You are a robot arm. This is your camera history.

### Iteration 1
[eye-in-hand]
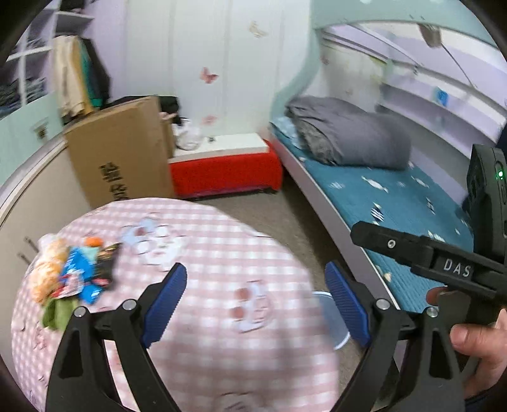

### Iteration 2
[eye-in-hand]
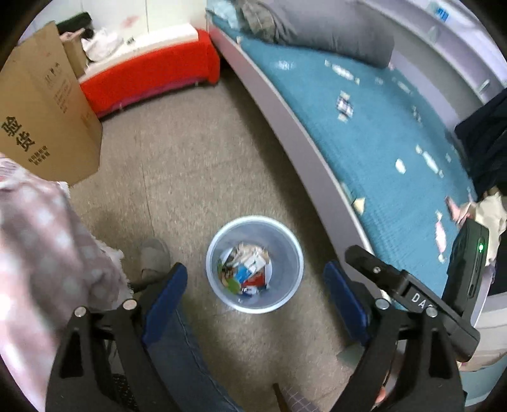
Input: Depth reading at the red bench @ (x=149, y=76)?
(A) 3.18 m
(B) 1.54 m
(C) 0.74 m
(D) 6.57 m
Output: C
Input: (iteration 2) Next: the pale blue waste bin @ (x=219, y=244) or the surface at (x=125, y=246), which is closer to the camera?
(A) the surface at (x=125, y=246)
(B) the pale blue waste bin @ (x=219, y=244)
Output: B
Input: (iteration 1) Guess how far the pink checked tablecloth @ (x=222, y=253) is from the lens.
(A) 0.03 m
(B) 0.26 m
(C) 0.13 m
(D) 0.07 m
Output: B
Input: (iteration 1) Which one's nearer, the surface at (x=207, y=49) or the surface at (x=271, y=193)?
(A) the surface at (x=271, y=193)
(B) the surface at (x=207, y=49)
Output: B
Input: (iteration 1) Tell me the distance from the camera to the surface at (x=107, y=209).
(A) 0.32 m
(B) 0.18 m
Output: A
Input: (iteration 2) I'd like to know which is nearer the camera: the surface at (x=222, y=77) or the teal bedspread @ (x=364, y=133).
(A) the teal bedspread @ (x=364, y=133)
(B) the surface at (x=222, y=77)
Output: A
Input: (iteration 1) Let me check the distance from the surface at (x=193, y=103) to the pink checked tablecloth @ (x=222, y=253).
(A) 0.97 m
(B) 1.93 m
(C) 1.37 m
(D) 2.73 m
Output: C
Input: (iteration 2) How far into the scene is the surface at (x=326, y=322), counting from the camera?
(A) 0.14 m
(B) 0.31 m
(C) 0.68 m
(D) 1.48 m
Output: C
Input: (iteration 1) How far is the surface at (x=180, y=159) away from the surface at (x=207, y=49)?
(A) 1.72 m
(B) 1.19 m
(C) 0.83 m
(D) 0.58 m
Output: C
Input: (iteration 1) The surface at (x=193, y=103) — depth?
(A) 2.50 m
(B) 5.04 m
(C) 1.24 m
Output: C
